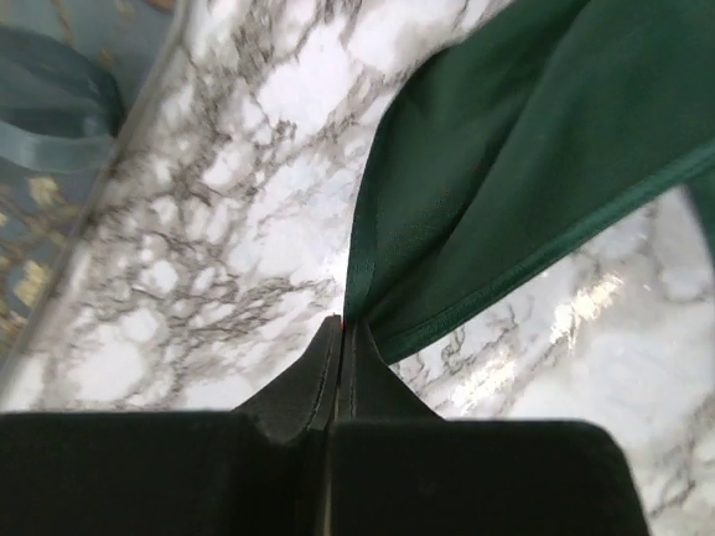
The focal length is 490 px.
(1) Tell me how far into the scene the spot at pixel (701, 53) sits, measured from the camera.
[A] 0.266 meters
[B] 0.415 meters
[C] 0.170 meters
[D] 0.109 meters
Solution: [C] 0.170 meters
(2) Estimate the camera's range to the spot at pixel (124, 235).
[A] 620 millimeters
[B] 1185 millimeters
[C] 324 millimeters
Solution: [C] 324 millimeters
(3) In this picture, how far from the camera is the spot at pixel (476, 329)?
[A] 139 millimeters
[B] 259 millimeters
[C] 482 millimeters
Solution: [B] 259 millimeters
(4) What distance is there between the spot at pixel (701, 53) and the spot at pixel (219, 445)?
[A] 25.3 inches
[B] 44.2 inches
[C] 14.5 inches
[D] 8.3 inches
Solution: [D] 8.3 inches
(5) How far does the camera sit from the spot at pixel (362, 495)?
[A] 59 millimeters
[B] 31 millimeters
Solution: [B] 31 millimeters
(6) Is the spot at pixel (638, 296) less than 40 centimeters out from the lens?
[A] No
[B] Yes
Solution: [B] Yes
